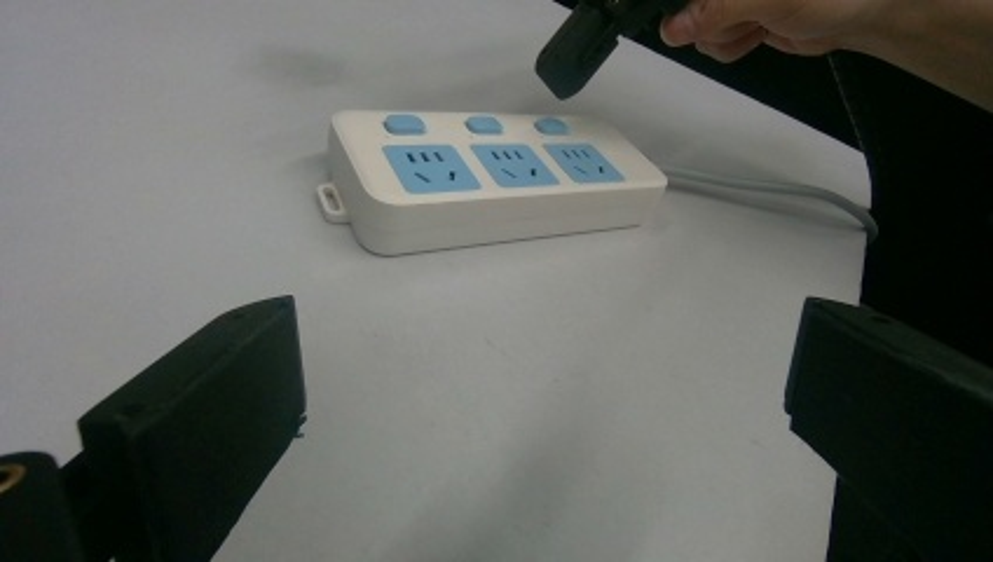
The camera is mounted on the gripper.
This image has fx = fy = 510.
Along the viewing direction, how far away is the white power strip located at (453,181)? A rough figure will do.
About 21 cm from the camera.
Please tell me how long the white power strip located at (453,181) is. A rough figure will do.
My estimate is 16 cm.
